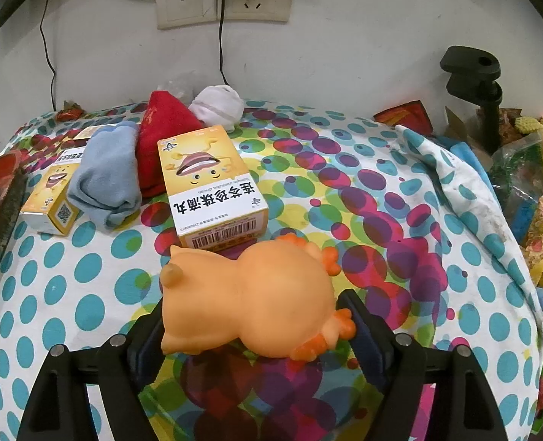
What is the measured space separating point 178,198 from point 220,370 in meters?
0.09

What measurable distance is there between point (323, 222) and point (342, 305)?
0.07 metres

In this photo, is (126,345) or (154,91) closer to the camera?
(126,345)

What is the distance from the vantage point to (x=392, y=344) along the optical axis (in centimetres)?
6.7

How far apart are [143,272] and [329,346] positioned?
0.364 ft

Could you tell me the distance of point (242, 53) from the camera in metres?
0.24

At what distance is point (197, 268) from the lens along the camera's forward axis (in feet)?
0.28

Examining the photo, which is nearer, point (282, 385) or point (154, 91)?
point (282, 385)

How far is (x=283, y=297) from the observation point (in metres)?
0.08

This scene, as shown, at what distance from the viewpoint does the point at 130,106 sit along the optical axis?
281mm

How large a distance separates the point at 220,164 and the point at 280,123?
136 millimetres

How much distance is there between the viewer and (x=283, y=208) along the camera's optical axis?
0.16m

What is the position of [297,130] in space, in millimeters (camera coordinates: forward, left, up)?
(235, -28, 95)

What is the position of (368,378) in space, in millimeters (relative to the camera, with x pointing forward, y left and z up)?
(65, -36, -56)

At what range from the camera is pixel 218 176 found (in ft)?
0.43

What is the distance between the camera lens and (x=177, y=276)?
80 mm

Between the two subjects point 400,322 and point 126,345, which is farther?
point 400,322

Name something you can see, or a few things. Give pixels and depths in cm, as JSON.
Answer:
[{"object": "polka-dot cloth", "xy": [338, 170], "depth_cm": 19.6}]
